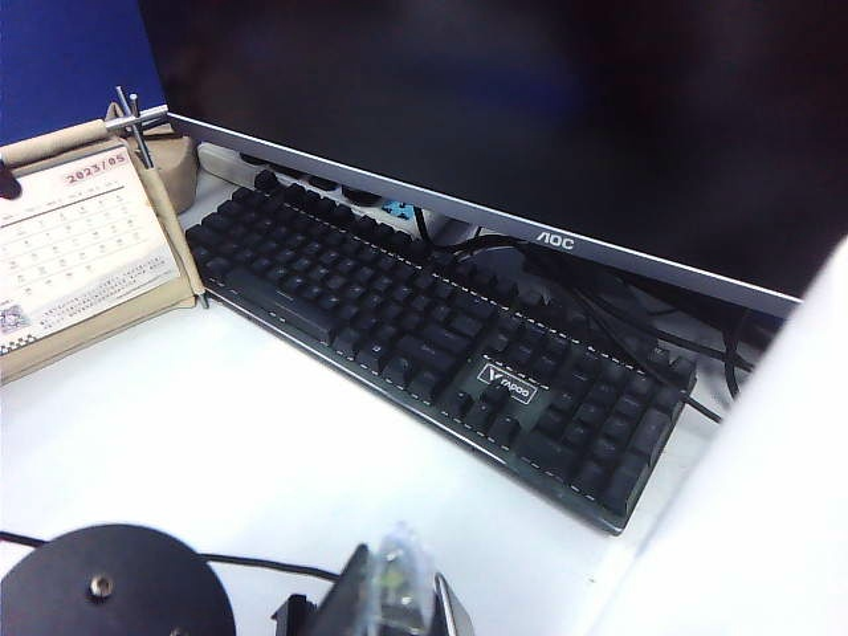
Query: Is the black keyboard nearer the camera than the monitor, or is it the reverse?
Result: the monitor
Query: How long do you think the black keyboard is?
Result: 16.8 inches
